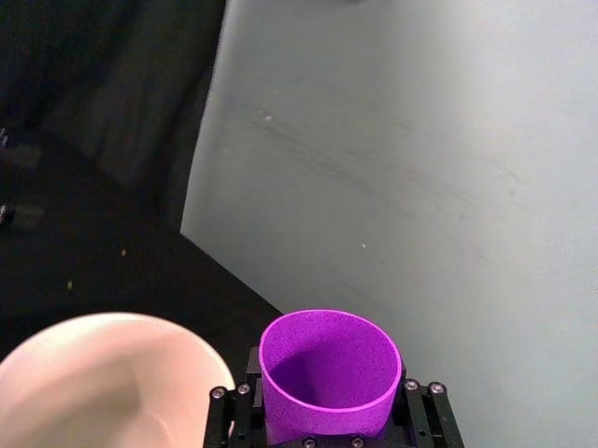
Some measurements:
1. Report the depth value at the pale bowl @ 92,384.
about 25.9 cm
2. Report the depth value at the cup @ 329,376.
about 16.3 cm
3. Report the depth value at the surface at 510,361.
about 62.4 cm
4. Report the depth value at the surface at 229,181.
about 89.9 cm
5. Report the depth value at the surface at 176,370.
about 27.5 cm
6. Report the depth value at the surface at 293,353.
about 15.9 cm
